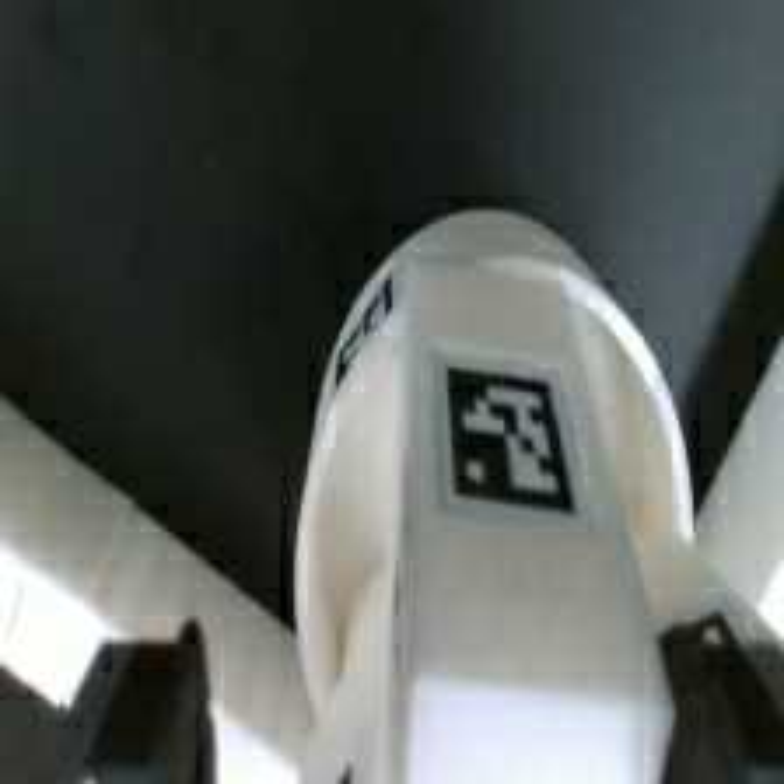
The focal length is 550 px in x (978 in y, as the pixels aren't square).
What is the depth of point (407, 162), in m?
0.150
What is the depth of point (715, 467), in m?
0.169
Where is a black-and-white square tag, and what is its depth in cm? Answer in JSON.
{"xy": [509, 435], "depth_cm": 9.8}
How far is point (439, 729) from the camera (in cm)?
7.4
